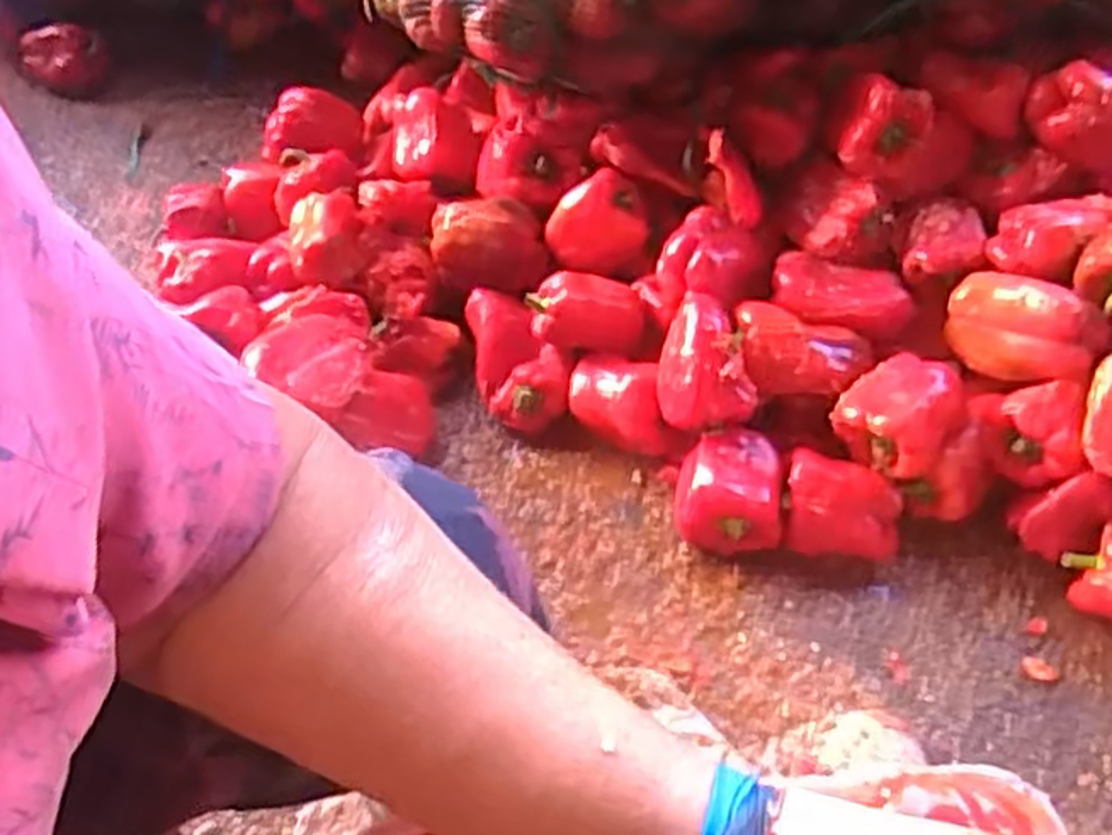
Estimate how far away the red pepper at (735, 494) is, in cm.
89.5
